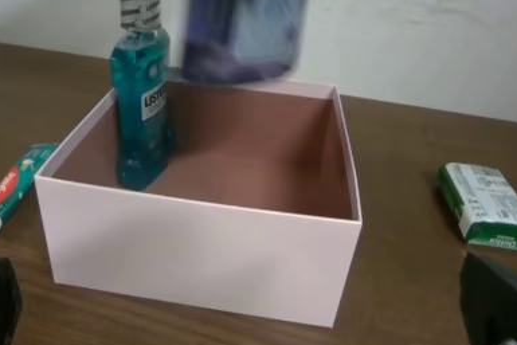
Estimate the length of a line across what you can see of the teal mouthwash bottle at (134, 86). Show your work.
Physical span ≈ 4.0 cm
Opposite edges: (114, 87), (164, 85)
Span in pixels = √((164 − 114)² + (87 − 85)²) = 50 px
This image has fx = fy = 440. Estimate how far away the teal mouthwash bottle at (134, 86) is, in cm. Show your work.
Depth = focal length × physical span ÷ span in pixels = 440 × 4.0 ÷ 50 = 35.2 cm
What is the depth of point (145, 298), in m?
0.29
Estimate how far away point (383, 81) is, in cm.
59.7
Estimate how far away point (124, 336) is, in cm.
26.9
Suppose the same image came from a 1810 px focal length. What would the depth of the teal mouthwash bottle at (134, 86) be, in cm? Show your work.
Depth = focal length × physical span ÷ span in pixels = 1810 × 4.0 ÷ 50 = 144.8 cm
